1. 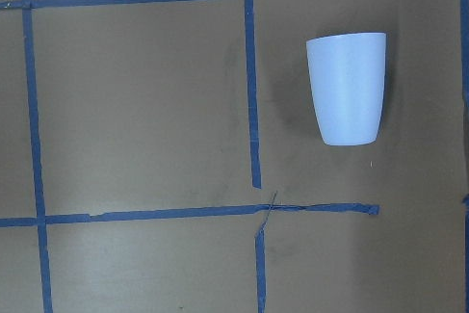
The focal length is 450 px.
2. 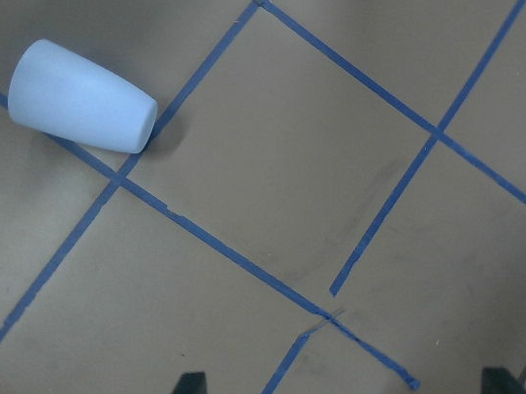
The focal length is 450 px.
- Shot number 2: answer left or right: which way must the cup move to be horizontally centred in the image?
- Right.
